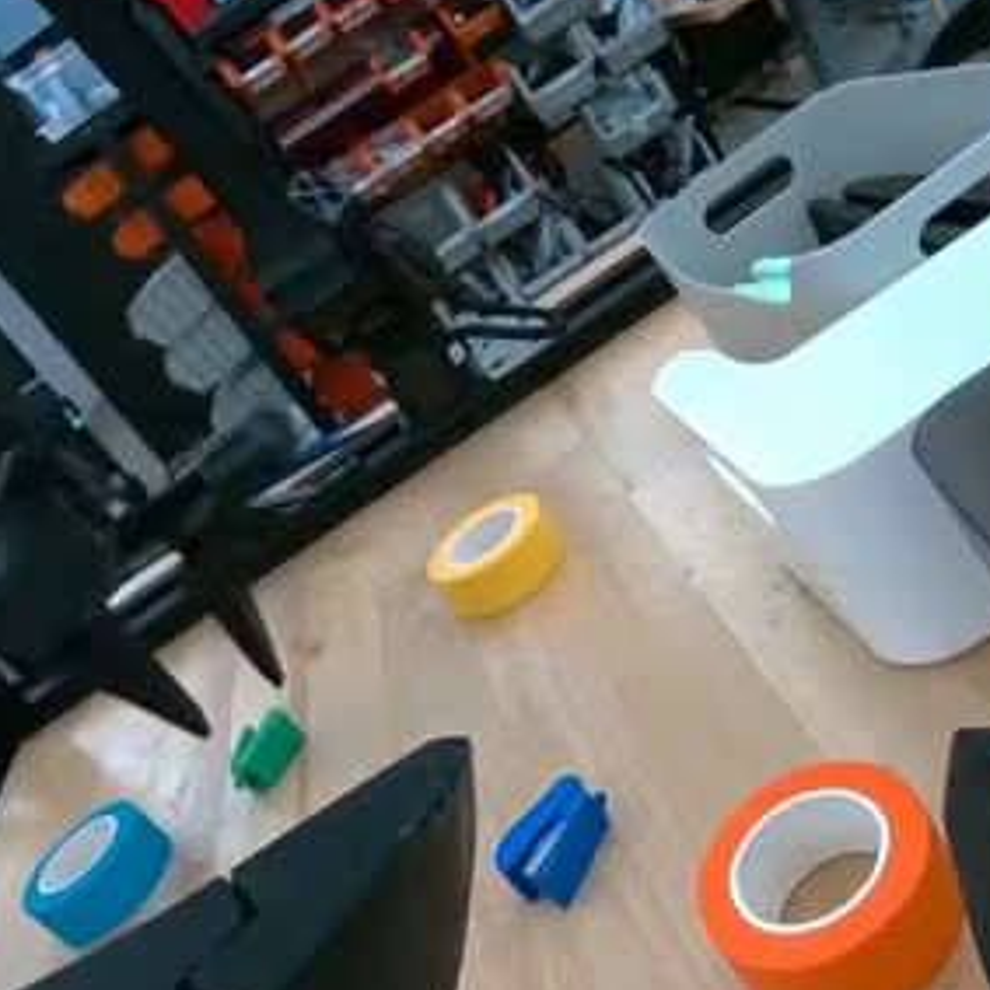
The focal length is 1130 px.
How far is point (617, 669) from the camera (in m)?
0.434
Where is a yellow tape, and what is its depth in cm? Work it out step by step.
Location: (498, 557)
Edge pixels: (440, 595), (551, 522)
Apparent size = √((551 − 440)² + (595 − 522)²) = 133 px
Physical size ≈ 6.1 cm
Distance = focal length × physical size / apparent size = 1130 × 6.1 / 133 = 51.8 cm
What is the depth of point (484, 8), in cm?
214.1
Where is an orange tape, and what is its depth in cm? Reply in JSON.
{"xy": [830, 967], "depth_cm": 25.4}
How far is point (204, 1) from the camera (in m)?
2.044
